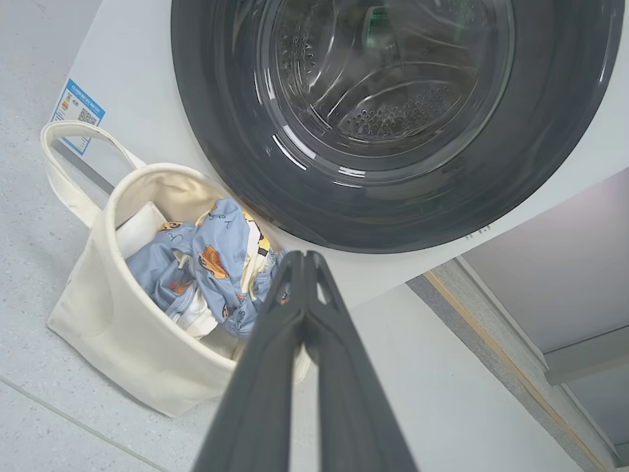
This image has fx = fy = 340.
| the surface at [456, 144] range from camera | 0.436 metres. |
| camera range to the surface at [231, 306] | 0.476 metres. |
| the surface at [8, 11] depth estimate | 0.680 metres. |
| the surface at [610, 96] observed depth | 0.376 metres. |
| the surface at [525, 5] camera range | 0.338 metres. |
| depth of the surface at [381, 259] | 0.577 metres. |
